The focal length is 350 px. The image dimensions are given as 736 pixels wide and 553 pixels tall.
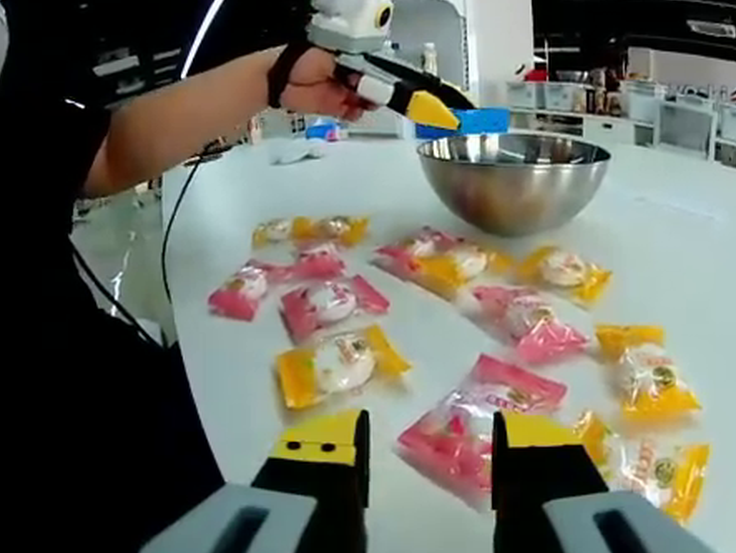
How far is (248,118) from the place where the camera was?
0.353 meters

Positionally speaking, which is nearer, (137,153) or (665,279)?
(665,279)

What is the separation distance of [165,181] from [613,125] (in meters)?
2.529

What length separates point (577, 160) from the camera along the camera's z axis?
32.2 cm

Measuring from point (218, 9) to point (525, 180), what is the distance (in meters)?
5.411

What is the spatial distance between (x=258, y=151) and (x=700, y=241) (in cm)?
137.3

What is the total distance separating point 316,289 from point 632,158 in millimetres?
807

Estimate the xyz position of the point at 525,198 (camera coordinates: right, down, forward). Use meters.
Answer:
(0.127, -0.063, 0.259)

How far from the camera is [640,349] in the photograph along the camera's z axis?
149 mm

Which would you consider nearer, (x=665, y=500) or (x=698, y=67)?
(x=665, y=500)

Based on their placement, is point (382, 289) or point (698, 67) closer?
point (382, 289)

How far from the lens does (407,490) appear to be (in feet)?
0.432

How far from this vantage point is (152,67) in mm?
4868

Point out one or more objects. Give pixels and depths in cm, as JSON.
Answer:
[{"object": "pink packet", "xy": [456, 429], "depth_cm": 14.0}, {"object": "bowl", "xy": [514, 185], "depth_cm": 25.2}]

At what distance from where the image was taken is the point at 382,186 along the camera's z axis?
0.553m

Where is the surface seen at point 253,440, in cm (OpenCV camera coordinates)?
(-6.3, 8.7, 16.4)

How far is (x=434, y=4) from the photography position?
3.149 ft

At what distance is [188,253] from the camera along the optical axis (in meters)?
0.409
